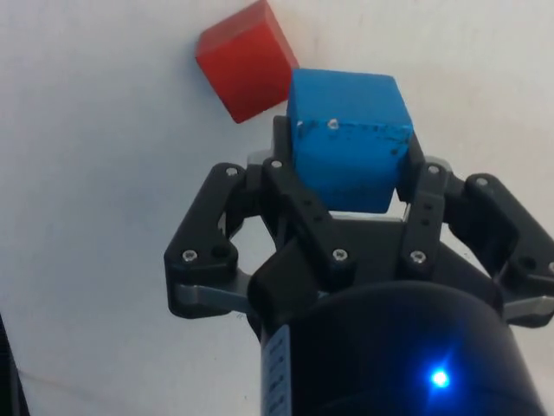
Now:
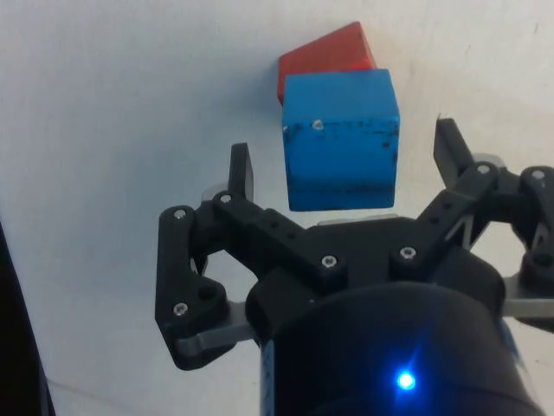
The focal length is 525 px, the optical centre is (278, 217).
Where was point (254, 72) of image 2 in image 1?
[180, 48]
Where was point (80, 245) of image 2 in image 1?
[40, 226]
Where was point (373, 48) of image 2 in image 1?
[280, 21]
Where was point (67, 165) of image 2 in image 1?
[22, 147]
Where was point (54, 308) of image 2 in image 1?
[20, 294]
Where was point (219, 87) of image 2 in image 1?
[151, 63]
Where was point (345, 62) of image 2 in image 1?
[248, 24]
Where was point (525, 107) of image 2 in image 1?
[417, 66]
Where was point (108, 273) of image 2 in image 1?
[68, 253]
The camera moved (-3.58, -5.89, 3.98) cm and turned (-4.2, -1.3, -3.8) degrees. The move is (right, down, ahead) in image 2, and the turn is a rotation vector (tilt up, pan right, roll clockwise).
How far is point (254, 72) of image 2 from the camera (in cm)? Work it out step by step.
Same point in image 1: (180, 48)
Lens distortion: small
Corrected for the turn = (180, 48) rotated by (4.2, 1.3, 3.8) degrees = (203, -1)
Parallax in y = -1 − 72 = -73 px
Pixels from centre = -1 − 217 = -218 px
Depth = (focal length × move down − pixels from centre × move ahead) ÷ parallax = (525 × (-5.89) − (-218) × 3.98) ÷ (-73) = (-3092.25 − (-867.64)) ÷ (-73) = -2224.61 ÷ (-73) = 30.5 cm
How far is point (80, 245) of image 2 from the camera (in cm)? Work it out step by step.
Same point in image 1: (40, 226)
Lens distortion: small
Corrected for the turn = (40, 226) rotated by (4.2, 1.3, 3.8) degrees = (55, 172)
Parallax in y = 172 − 245 = -73 px
Pixels from centre = 172 − 217 = -45 px
Depth = (focal length × move down − pixels from centre × move ahead) ÷ parallax = (525 × (-5.89) − (-45) × 3.98) ÷ (-73) = (-3092.25 − (-179.1)) ÷ (-73) = -2913.15 ÷ (-73) = 39.9 cm
